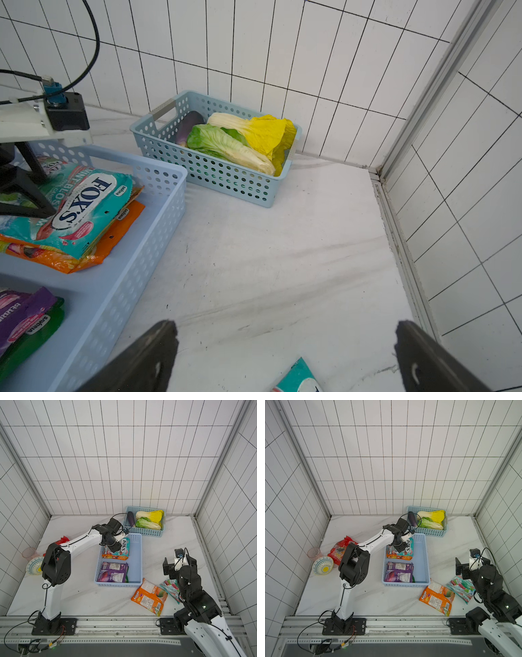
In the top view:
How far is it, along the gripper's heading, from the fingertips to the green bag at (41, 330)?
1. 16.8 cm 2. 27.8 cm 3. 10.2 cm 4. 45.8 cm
3.
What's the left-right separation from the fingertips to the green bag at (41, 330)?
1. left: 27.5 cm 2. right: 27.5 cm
1.
